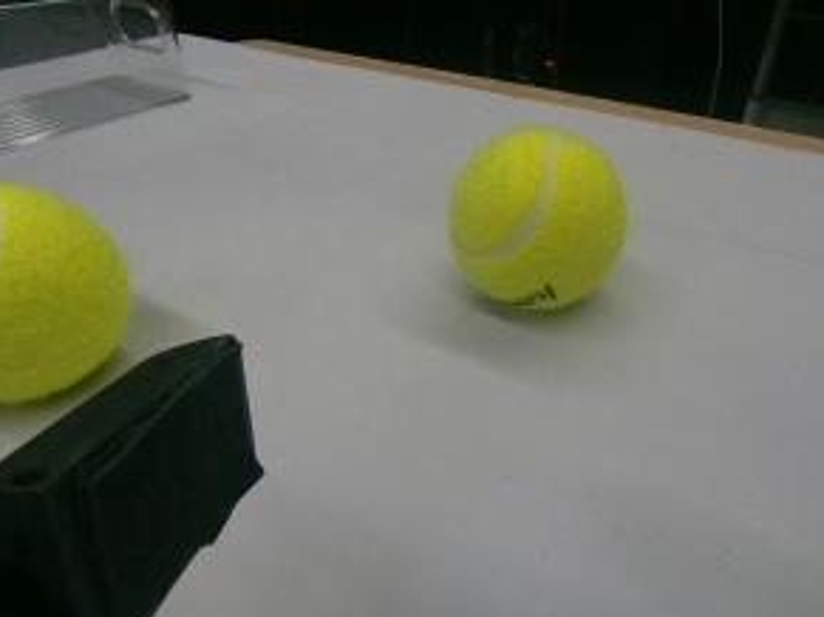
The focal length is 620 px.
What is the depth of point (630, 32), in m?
1.54
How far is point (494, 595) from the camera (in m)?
0.15
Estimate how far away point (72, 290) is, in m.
0.17
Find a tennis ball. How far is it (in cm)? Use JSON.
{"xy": [15, 287], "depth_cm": 16.4}
